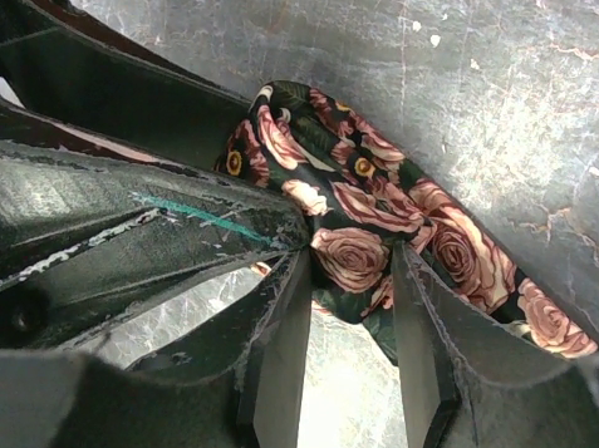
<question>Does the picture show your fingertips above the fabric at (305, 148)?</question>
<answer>no</answer>
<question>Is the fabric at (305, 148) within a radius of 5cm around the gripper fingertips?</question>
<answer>yes</answer>
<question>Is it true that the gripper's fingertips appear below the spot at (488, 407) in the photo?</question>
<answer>no</answer>
